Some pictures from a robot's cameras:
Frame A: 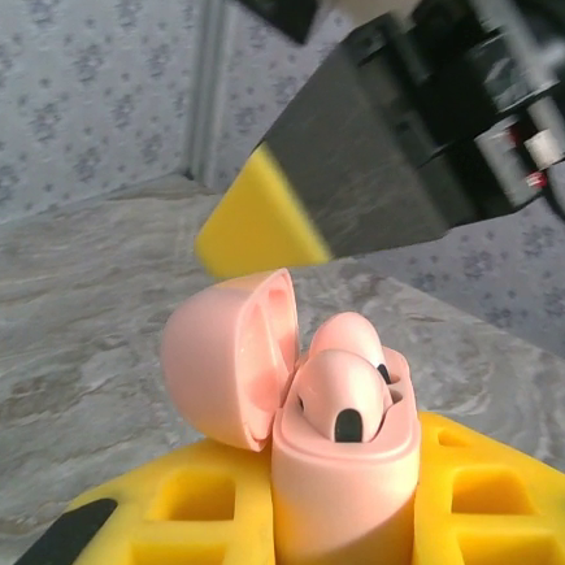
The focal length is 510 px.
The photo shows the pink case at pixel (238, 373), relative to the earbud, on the left.
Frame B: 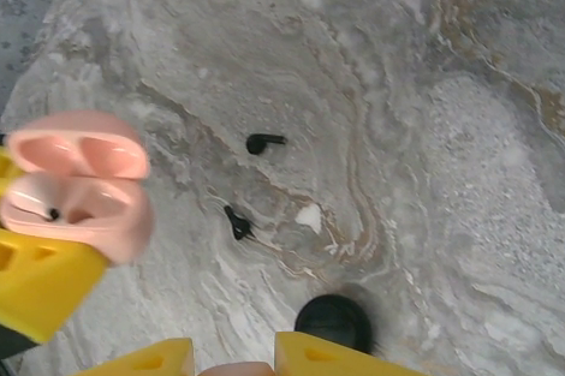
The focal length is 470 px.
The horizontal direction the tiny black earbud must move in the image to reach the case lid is left.
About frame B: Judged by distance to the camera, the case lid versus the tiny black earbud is closer.
